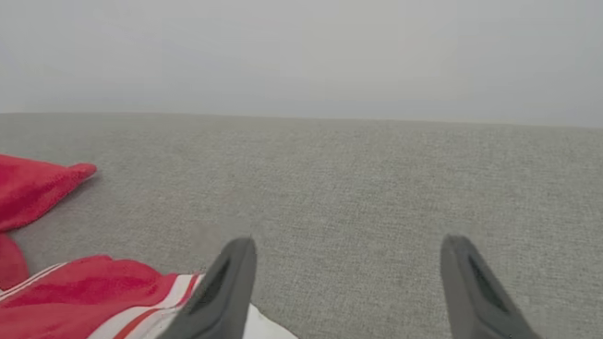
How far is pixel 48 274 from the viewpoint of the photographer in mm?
255

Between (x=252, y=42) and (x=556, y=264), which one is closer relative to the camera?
(x=556, y=264)

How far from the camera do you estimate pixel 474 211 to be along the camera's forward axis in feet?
0.912

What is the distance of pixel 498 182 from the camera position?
0.298 m

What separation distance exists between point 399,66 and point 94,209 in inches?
13.04

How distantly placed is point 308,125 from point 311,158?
0.184 feet

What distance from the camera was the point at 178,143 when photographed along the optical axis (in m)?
0.409

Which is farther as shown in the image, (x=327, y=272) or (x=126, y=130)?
(x=126, y=130)

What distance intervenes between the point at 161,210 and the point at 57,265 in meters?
0.074

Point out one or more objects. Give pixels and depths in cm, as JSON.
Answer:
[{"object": "grey fabric cushion", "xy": [580, 228], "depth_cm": 25.3}]

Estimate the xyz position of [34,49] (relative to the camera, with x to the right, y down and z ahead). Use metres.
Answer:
(-0.351, -0.159, 0.630)

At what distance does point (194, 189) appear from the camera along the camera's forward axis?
34.5 centimetres

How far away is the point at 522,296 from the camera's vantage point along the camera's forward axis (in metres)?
0.226

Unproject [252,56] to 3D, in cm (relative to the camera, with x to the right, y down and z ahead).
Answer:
(-5.6, -13.2, 54.3)

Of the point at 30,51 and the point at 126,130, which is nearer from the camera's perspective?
the point at 126,130

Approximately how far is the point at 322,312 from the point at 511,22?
355mm

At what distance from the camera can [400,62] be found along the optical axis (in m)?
0.495

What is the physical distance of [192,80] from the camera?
588 millimetres
